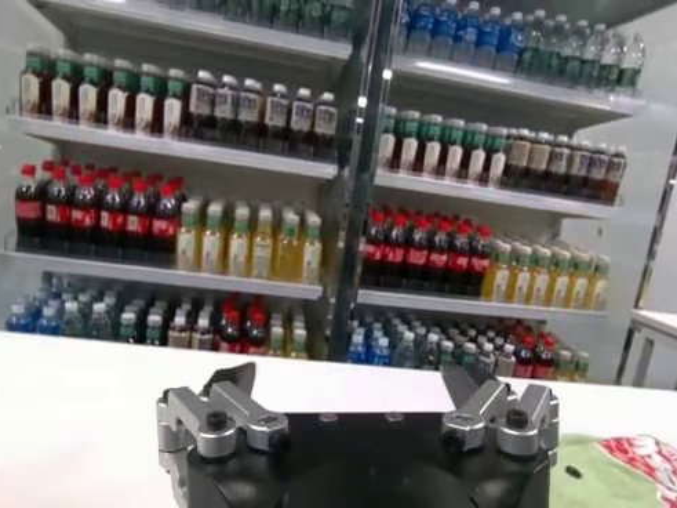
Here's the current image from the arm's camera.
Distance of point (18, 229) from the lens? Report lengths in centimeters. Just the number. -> 121.2
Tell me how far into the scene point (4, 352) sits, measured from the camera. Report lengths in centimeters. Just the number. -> 52.6
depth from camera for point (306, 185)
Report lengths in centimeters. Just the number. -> 159.5
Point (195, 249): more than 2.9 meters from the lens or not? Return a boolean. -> false
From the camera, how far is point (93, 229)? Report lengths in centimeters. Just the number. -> 124.2
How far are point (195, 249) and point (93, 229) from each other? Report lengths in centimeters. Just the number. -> 28.1
